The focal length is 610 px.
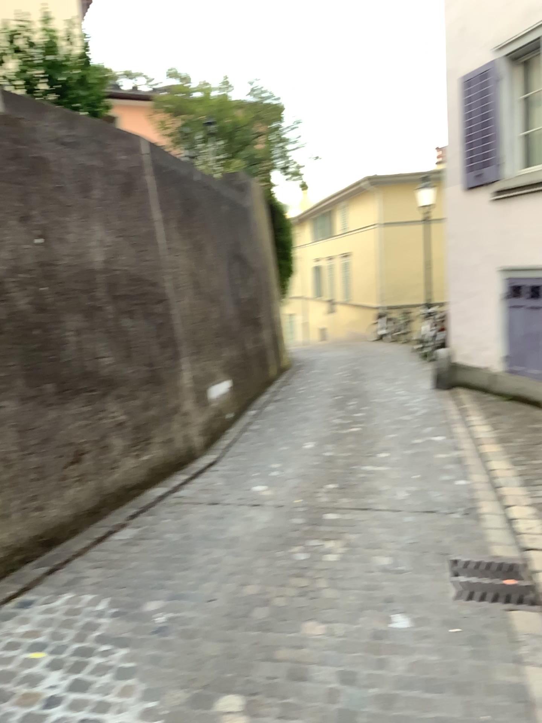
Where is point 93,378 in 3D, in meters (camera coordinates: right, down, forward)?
(-1.20, 0.13, 4.06)

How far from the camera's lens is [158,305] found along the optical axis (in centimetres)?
498

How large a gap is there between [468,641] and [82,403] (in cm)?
263

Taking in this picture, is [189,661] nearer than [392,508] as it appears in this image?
Yes

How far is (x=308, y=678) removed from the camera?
89.6 inches

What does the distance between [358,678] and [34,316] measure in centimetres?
261

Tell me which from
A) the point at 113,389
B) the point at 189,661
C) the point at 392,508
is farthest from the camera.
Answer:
the point at 113,389

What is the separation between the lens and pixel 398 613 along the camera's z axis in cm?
271

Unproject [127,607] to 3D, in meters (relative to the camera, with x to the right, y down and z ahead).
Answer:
(-0.68, 1.16, 2.84)

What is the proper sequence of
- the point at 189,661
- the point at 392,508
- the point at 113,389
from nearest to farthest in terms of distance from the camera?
1. the point at 189,661
2. the point at 392,508
3. the point at 113,389

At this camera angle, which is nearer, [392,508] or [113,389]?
[392,508]

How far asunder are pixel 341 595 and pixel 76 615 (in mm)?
1235

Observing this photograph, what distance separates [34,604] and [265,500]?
1746 millimetres

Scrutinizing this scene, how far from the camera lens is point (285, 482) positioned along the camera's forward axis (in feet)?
15.1

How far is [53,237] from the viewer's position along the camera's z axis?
3.82 metres

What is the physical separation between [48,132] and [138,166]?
42.5 inches

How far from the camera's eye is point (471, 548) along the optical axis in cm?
336

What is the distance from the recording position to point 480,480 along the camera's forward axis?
4492 millimetres

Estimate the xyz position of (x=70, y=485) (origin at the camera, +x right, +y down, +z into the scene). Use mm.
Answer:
(-1243, 779, 3736)

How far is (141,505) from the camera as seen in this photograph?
418cm

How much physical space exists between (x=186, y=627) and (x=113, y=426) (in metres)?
1.88

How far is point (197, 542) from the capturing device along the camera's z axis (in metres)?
3.56
